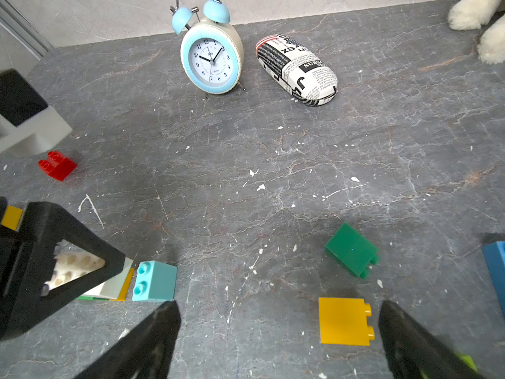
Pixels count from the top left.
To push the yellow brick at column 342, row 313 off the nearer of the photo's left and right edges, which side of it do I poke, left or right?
left

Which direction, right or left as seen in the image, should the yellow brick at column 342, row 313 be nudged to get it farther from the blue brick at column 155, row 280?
right

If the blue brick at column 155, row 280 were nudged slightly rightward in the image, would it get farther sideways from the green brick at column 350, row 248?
no

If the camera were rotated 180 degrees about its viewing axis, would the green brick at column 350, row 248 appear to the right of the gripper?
no

